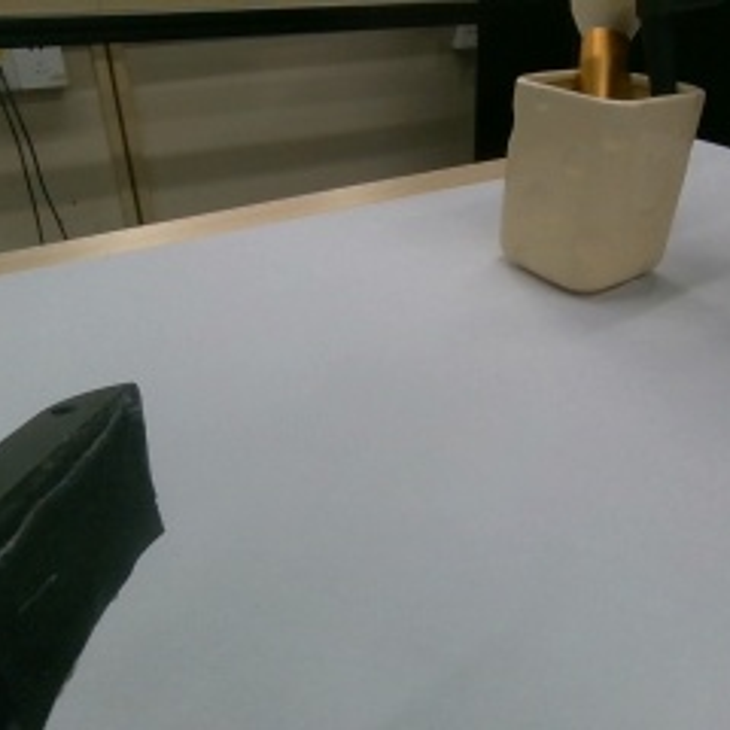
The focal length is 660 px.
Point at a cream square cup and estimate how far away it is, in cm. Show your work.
Position in the image: (597, 159)
Edge pixels: (586, 289), (608, 102)
Span in the image = sqrt((608 - 586)^2 + (289 - 102)^2) = 188 px
Actual span ≈ 10.0 cm
Distance from the camera = focal length * actual span / span in the image = 660 * 10.0 / 188 = 35.1 cm
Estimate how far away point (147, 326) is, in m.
0.342
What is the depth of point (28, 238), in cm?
136.4
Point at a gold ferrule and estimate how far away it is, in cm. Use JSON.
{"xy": [606, 44], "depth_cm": 37.2}
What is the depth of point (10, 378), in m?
0.301
